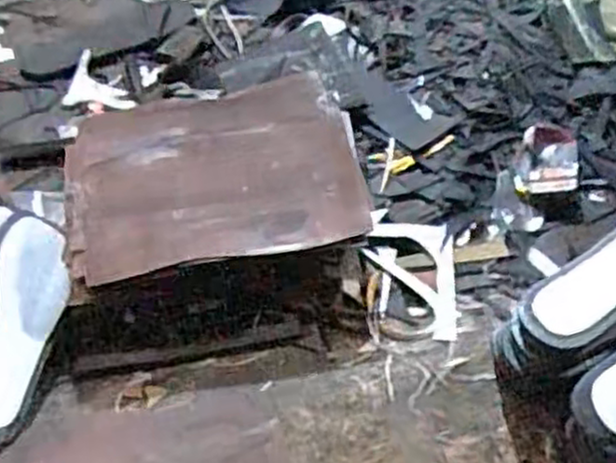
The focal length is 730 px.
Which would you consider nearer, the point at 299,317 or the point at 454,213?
the point at 299,317

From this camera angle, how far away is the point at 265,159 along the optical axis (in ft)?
2.579

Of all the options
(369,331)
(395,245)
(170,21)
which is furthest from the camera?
(170,21)

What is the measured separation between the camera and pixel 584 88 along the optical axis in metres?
0.965

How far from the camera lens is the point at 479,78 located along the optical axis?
3.168ft

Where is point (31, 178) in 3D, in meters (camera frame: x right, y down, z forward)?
(-0.330, -0.066, 0.943)

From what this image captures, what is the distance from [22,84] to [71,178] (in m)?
0.379

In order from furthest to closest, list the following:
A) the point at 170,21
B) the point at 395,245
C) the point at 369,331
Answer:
the point at 170,21, the point at 395,245, the point at 369,331

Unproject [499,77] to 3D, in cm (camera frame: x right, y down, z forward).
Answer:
(25.9, -20.9, 96.4)

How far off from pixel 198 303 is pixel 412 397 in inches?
9.99

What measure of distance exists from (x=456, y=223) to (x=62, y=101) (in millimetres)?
561

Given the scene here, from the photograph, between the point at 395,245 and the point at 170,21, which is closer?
the point at 395,245

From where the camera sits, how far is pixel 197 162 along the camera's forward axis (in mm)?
787

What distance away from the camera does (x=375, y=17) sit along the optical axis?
1.127 metres

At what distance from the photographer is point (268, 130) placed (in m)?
0.806

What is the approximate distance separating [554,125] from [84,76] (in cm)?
66.3

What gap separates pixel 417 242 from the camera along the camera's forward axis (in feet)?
2.802

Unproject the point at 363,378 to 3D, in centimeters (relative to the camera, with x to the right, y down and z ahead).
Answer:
(5.4, 13.8, 70.5)

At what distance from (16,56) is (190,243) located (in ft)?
1.893

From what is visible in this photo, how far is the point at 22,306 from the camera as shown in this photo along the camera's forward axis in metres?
0.760

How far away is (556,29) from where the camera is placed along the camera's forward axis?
1040 millimetres

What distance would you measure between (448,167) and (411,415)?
34.8cm

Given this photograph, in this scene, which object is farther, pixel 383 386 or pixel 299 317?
pixel 299 317
